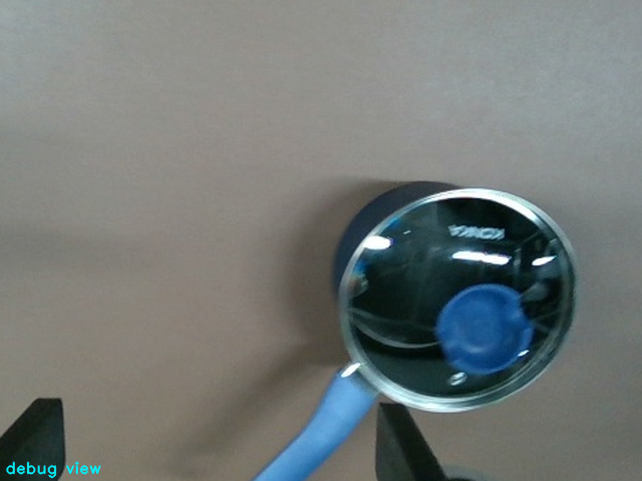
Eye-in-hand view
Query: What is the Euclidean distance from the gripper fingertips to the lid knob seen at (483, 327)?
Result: 9.4 inches
